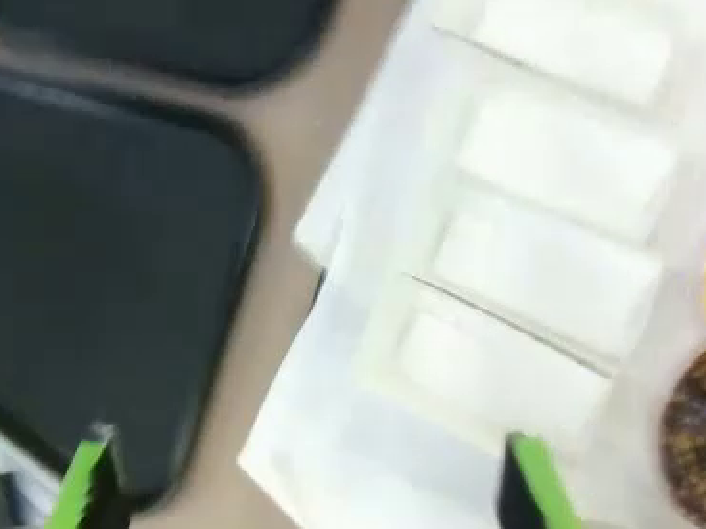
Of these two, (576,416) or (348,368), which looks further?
(348,368)

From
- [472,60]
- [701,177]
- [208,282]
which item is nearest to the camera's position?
[701,177]

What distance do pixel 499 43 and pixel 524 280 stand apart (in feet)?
0.38

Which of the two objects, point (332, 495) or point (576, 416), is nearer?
point (576, 416)

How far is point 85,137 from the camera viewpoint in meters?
0.46

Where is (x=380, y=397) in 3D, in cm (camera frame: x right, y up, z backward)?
(1.4, -6.7, -34.5)

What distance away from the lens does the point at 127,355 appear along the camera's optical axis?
43.8cm

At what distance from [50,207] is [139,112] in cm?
10.4

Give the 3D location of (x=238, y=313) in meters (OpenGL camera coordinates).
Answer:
(-0.067, -0.029, -0.405)

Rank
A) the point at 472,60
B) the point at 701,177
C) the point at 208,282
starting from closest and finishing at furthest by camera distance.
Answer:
1. the point at 701,177
2. the point at 472,60
3. the point at 208,282

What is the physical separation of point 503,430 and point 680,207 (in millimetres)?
133

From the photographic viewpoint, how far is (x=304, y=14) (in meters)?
0.40

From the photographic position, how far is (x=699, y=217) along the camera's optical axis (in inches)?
11.57

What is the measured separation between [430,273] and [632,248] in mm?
97

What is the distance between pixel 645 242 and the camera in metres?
0.30

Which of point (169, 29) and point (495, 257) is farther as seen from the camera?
point (169, 29)

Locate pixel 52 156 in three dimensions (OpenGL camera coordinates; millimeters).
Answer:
(-221, 81, -477)

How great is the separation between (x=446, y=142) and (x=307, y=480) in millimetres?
185

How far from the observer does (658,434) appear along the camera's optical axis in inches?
10.52

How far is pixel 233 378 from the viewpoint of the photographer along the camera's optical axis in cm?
40.5

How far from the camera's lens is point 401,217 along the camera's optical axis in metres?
0.34

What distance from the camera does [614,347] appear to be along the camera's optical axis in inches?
11.94

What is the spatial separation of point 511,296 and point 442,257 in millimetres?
38
